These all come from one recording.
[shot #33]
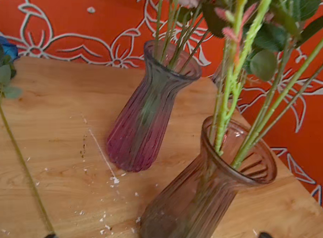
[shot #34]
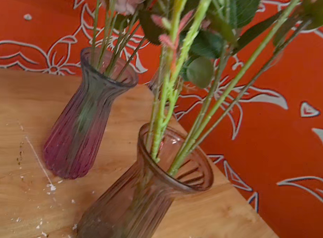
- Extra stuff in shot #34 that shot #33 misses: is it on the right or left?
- right
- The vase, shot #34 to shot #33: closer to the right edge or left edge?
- right edge
